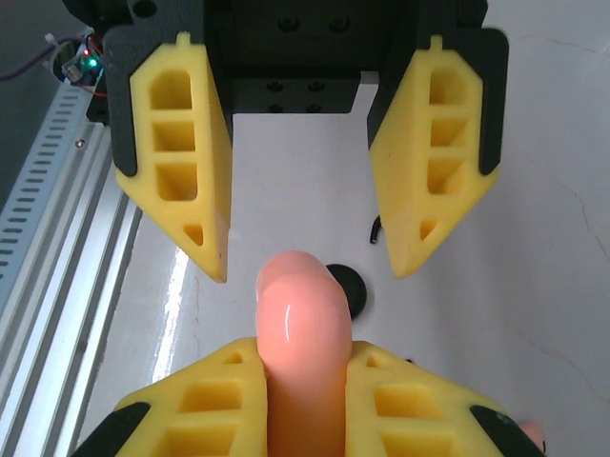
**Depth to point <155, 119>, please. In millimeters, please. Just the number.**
96

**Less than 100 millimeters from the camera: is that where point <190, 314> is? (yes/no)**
No.

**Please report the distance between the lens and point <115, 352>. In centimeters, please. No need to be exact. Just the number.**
29

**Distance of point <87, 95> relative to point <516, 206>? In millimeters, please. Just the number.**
458

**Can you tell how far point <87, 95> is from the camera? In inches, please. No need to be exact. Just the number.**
16

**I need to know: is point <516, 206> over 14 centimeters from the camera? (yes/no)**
Yes.

